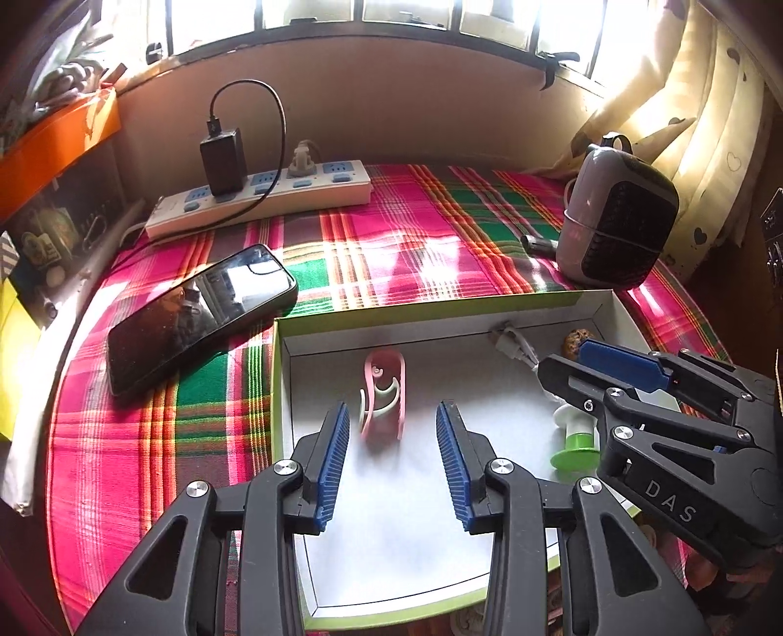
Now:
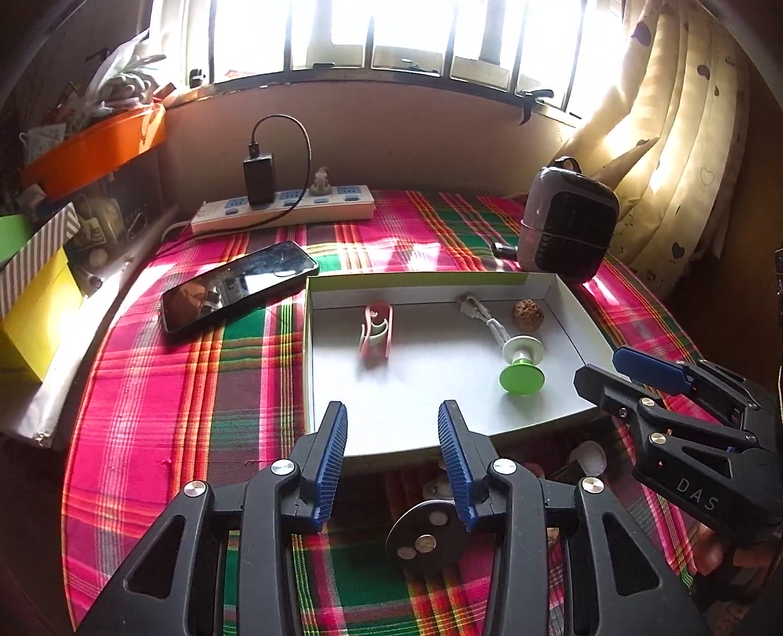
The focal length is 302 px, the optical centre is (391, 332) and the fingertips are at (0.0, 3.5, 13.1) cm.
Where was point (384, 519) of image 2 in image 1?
out of view
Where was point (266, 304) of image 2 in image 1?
[229, 346]
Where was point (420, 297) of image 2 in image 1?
[442, 331]
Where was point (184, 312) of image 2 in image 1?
[130, 363]
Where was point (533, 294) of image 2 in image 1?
[581, 313]
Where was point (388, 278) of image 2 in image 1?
[396, 310]
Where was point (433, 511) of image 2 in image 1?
out of view
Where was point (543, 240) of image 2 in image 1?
[594, 241]
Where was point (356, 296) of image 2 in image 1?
[351, 337]
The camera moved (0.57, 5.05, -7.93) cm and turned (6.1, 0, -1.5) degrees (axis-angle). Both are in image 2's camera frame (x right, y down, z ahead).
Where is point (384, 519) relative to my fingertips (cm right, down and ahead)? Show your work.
In image 1: out of view, so can't triangulate
Depth by eye ≈ 14.6 cm
Right of the camera ≈ -0.4 cm
Down from the camera ≈ 10.5 cm
Offset = (right, down, depth) − fingertips = (-0.4, 10.5, 14.6) − (0.0, 3.5, 13.1) = (-0.4, 7.0, 1.5) cm
Would closing now pinch that exact spot? no
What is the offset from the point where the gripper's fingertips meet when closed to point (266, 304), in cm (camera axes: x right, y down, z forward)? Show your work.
In image 1: (229, 346)
Lens distortion: large, but it mostly cancels out here
Corrected for the turn = (229, 346) rotated by (-6.1, 0, 1.5) degrees = (227, 374)
Shift in y = 374 − 304 = 70 px
Pixels from centre = 374 − 332 = 42 px
Depth = (focal length × move down − pixels from centre × move ahead) / shift = (302 × 5.05 − 42 × (-7.93)) / 70 = (1525.1 − (-333.06)) / 70 = 1858.16 / 70 = 26.5 cm
Right of the camera ≈ -11.8 cm
Down from the camera ≈ -2.7 cm
Offset = (right, down, depth) − fingertips = (-11.8, -2.7, 26.5) − (0.0, 3.5, 13.1) = (-11.8, -6.2, 13.4) cm
Would closing now pinch that exact spot? no
